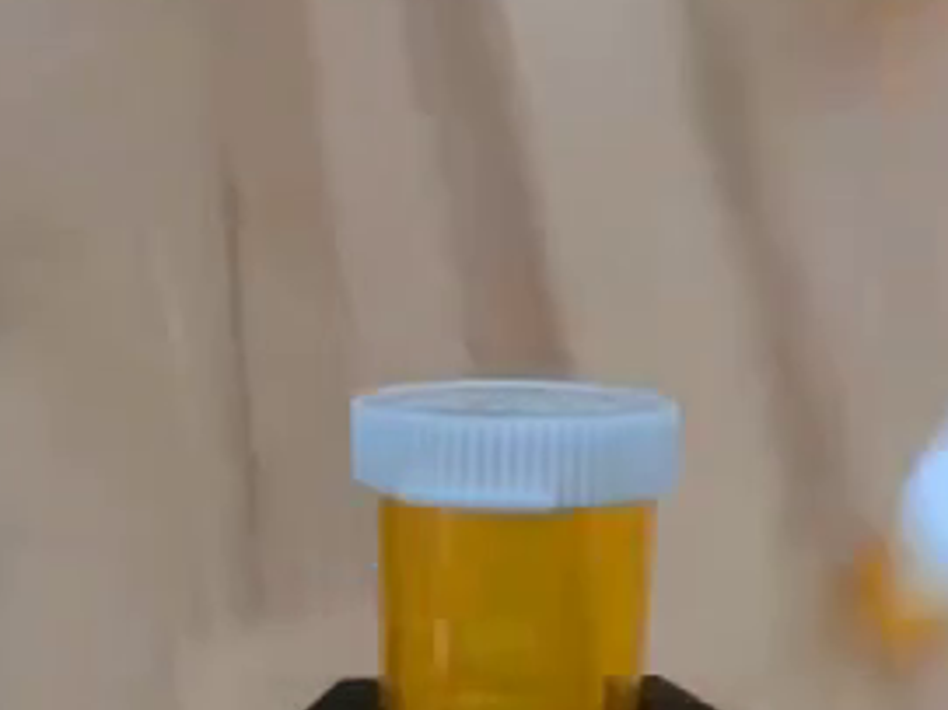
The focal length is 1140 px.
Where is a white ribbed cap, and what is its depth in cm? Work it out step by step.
Pixel: (467, 445)
Edge pixels: (355, 445), (676, 445)
Size in the image = 676 - 355 = 321 px
Real size ~ 2.5 cm
Depth = focal length * real size / size in the image = 1140 * 2.5 / 321 = 8.9 cm
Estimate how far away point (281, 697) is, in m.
0.234
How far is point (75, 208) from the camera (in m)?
0.280
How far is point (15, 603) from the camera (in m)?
0.253
